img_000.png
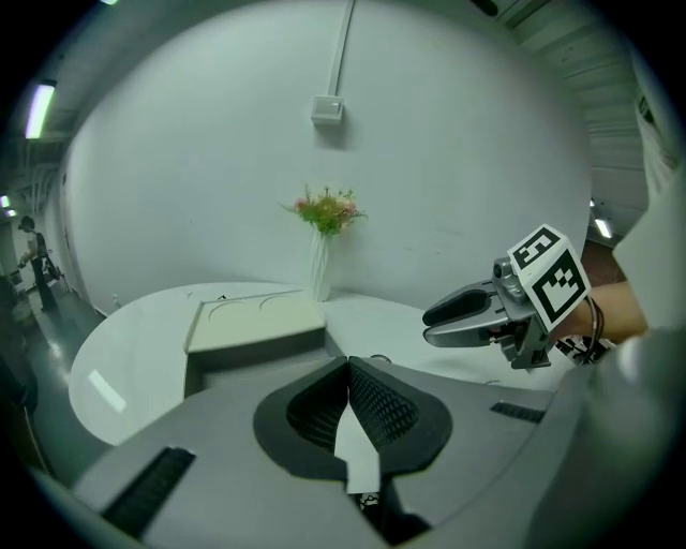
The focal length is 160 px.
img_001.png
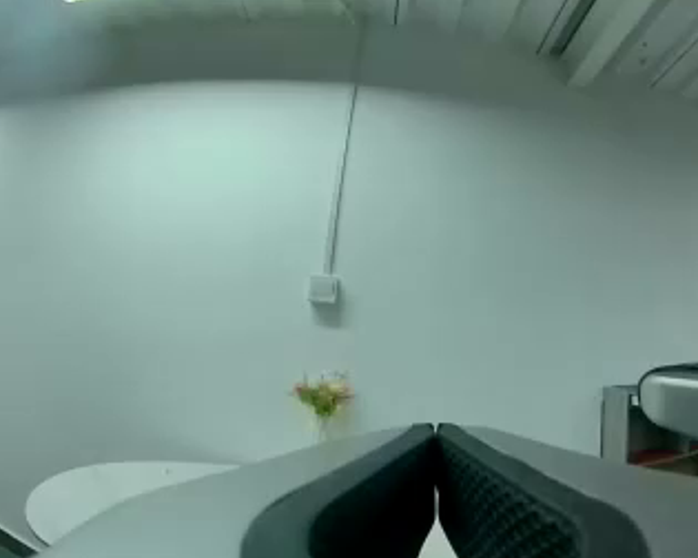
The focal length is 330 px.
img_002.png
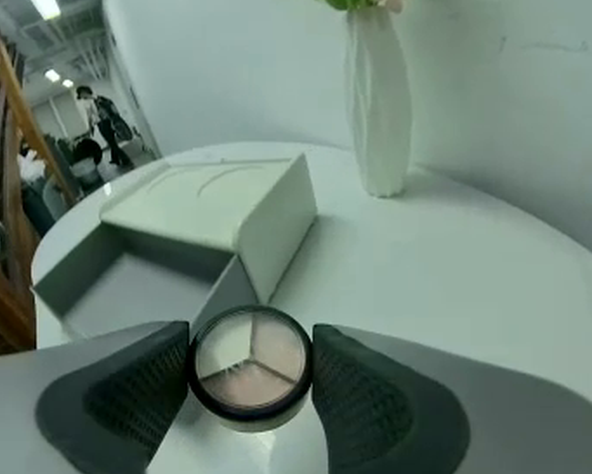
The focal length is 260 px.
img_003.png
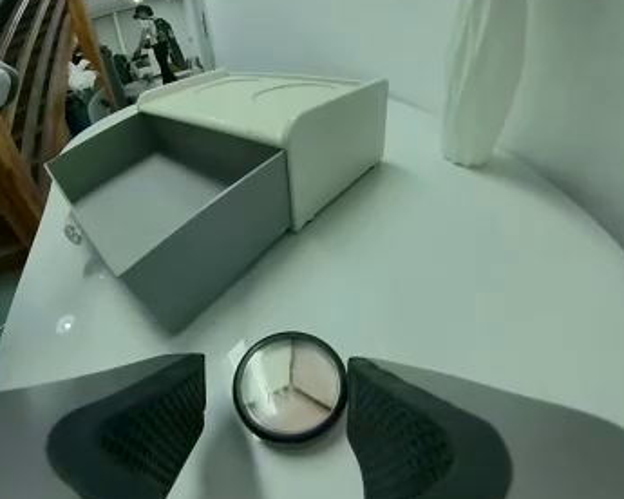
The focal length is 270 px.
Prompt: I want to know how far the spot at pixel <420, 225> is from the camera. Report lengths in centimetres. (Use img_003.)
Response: Estimated at 21.2 cm.

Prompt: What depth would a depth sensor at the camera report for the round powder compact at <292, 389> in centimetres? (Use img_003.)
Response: Estimated at 10.9 cm.

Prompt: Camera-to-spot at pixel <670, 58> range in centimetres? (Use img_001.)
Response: Looks like 96.9 cm.

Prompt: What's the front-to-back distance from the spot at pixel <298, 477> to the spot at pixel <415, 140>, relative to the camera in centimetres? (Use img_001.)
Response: The spot at pixel <415, 140> is 110.6 cm farther back.

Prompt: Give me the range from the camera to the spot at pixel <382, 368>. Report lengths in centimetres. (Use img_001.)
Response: I'd estimate 106.1 cm.

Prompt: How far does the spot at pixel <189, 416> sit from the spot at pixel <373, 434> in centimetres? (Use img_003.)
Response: About 6.1 cm, straight-line.

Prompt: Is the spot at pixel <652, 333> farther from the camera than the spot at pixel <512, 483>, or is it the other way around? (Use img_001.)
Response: the spot at pixel <652, 333>

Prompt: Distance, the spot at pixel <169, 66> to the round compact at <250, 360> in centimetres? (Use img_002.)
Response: Around 135.1 cm, point to point.

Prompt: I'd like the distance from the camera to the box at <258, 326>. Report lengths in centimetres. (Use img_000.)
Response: Looks like 25.8 cm.

